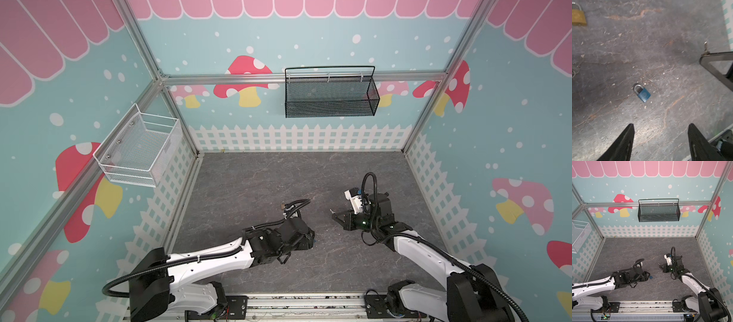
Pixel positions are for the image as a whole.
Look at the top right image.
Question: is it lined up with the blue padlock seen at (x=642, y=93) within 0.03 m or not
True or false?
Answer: False.

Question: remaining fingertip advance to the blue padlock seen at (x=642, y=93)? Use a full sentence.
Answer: The gripper's remaining advance to be level with the blue padlock seen at (x=642, y=93) is 4.6 in.

